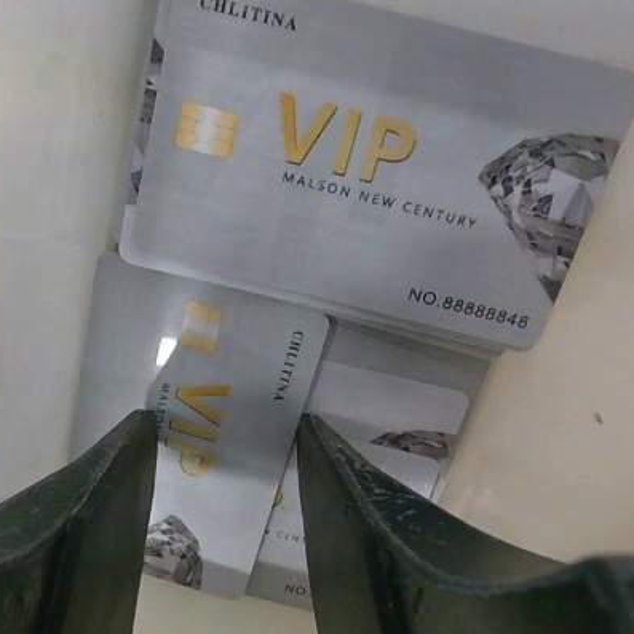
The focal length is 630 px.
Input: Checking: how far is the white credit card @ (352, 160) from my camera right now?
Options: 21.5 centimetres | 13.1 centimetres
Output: 13.1 centimetres
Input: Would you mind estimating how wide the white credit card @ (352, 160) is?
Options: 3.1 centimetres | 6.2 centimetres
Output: 6.2 centimetres
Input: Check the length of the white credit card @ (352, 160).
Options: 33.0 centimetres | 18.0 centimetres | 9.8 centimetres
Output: 9.8 centimetres
